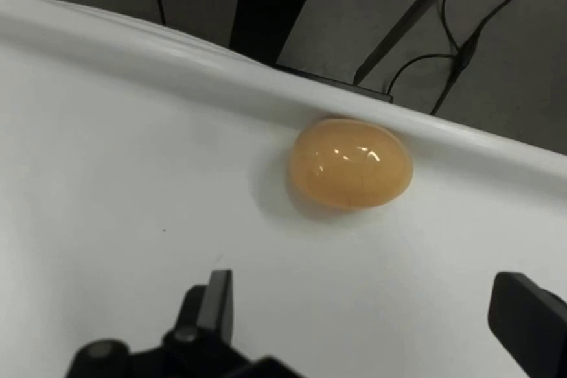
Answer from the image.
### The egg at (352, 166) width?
66 millimetres.

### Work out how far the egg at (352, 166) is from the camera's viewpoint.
243 millimetres.

